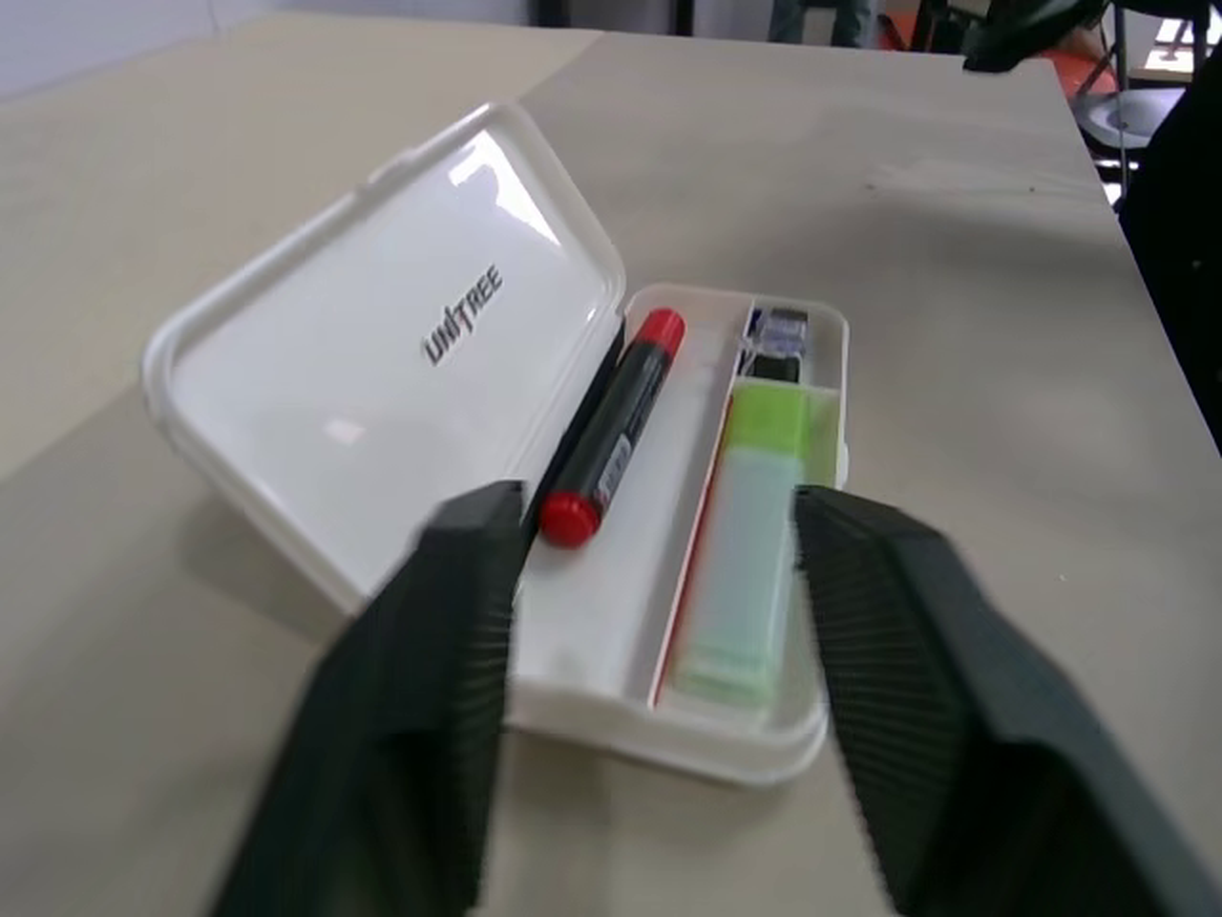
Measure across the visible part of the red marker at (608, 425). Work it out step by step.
Physical size ≈ 1.7 cm
Edge pixels: (590, 417), (638, 439)
Size in the image = √((638 − 590)² + (439 − 417)²) = 53 px
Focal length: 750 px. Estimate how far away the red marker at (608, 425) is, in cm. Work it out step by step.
Distance = focal length × physical size ÷ size in the image = 750 × 1.7 ÷ 53 = 24.1 cm
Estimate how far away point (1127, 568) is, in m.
0.212
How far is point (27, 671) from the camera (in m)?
0.181
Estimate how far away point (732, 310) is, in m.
0.294
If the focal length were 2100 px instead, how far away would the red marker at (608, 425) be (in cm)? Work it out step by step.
Distance = focal length × physical size ÷ size in the image = 2100 × 1.7 ÷ 53 = 67.4 cm
